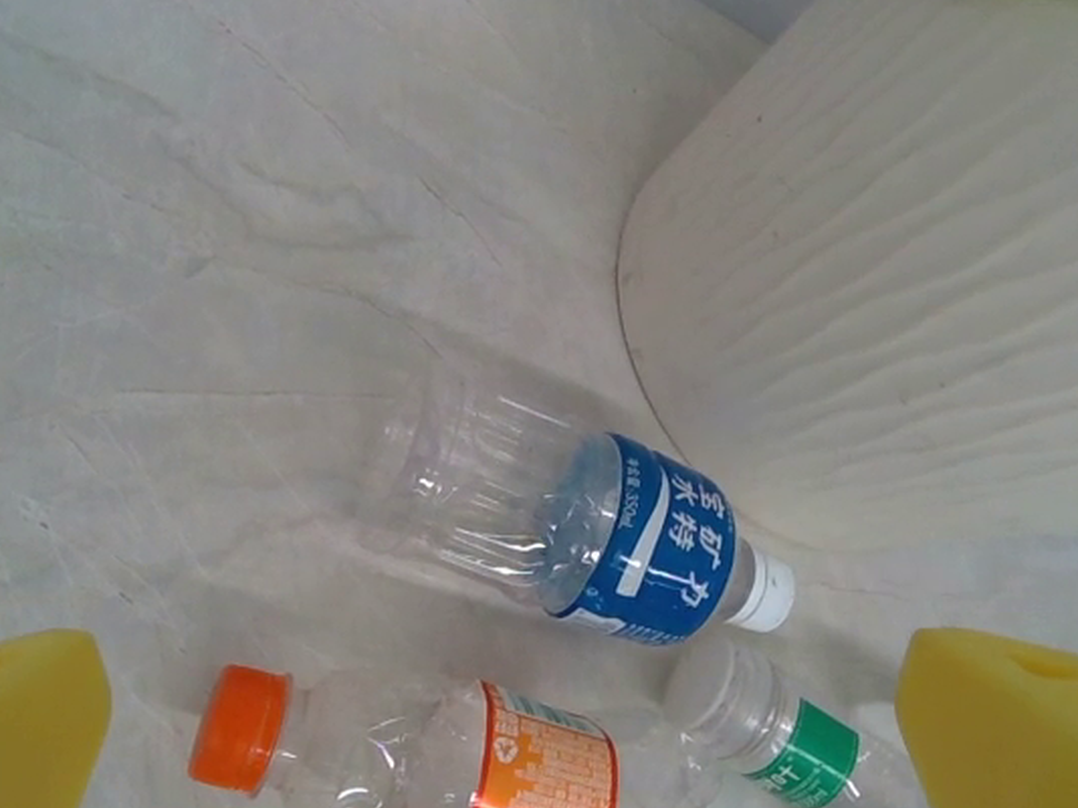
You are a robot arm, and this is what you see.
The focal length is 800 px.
### If the white cap located at x=770, y=602 were pushed directly away from the blue-labelled bottle located at x=590, y=526, would it move to the right or left in the image?
right

### Which direction, right or left, must x grow across the image so that the white cap located at x=770, y=602 gets a larger x than the blue-labelled bottle located at x=590, y=526?
right

